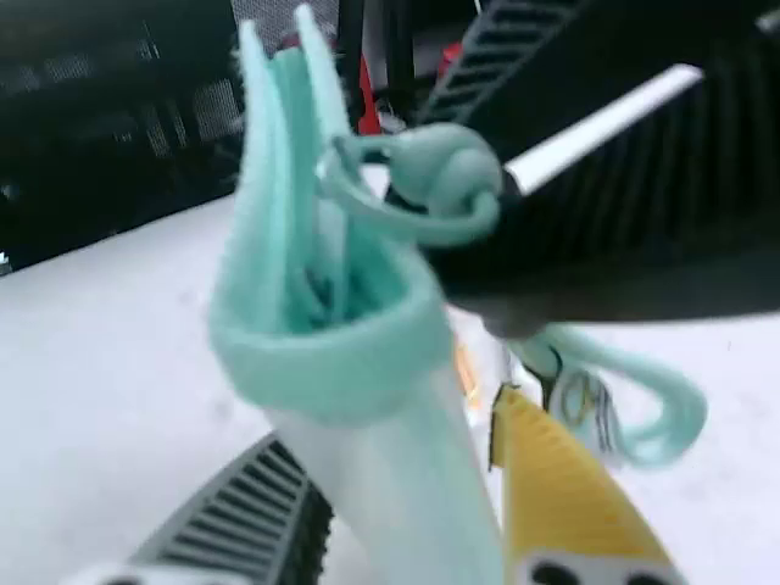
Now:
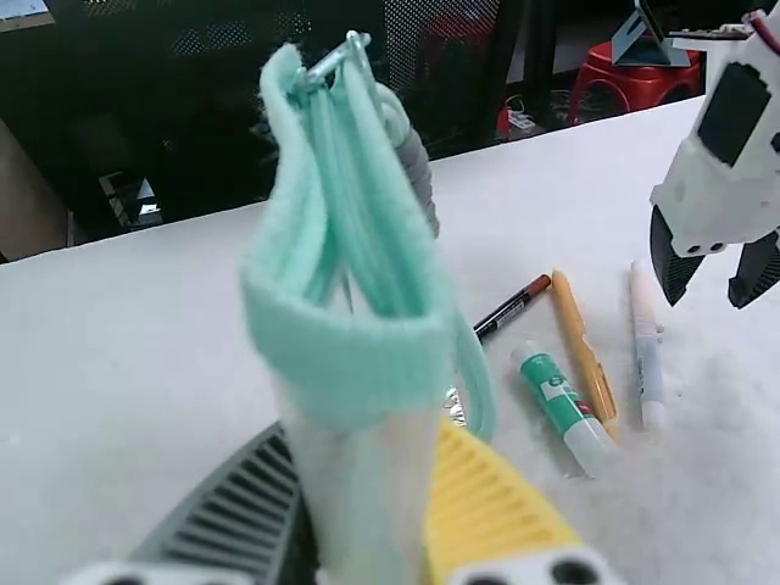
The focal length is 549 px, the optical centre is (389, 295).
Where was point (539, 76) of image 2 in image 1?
[401, 77]
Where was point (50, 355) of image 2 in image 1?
out of view
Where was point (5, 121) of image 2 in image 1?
out of view
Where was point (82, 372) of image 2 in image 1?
out of view
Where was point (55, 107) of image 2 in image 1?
out of view
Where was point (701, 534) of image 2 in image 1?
hidden
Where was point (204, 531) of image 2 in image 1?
on the gripper
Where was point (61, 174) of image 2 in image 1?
out of view
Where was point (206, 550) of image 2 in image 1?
on the gripper
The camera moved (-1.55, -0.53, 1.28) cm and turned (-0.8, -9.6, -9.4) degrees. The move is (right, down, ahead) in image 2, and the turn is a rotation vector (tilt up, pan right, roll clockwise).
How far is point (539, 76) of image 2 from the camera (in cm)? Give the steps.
In image 1: (401, 77)
Lens distortion: small
With the camera's turn undone = (401, 77) rotated by (0.8, 9.6, 9.4) degrees = (532, 76)
Shift in x = 532 - 539 = -7 px, too small to triangulate
Depth by eye: about 207.9 cm
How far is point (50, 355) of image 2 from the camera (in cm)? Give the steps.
In image 1: out of view, so can't triangulate
Depth by eye: about 35.2 cm
